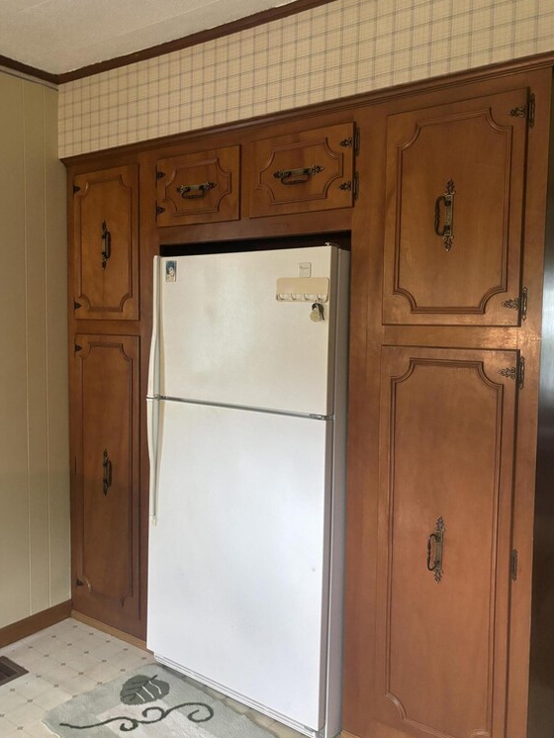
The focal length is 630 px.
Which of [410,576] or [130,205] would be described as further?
[130,205]

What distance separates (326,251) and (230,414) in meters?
0.67

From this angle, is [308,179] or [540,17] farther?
[308,179]

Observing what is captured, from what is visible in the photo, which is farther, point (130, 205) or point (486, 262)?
point (130, 205)

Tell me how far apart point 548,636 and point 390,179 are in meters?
1.54

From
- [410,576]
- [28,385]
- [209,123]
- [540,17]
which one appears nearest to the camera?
[540,17]

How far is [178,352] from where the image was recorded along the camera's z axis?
7.89 feet

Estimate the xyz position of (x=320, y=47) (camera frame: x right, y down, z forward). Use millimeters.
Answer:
(141, -1056, 2082)

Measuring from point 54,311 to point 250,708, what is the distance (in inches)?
74.0

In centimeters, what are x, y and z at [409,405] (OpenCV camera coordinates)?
(41, 11, 198)

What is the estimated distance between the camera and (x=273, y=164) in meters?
2.25

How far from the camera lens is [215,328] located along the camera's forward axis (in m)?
2.29

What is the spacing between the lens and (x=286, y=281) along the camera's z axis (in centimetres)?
208

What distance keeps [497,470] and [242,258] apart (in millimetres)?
1069

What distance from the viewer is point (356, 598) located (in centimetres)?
211

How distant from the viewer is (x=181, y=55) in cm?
245

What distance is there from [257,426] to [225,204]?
2.78 ft

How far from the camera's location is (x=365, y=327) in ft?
6.72

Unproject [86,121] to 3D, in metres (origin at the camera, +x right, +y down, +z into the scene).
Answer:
(-0.84, -1.09, 2.80)

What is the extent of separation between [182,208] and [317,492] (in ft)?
4.06

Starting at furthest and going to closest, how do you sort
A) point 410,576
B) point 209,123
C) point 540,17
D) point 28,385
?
1. point 28,385
2. point 209,123
3. point 410,576
4. point 540,17

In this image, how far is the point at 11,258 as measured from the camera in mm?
2740

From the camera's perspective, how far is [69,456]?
304 cm
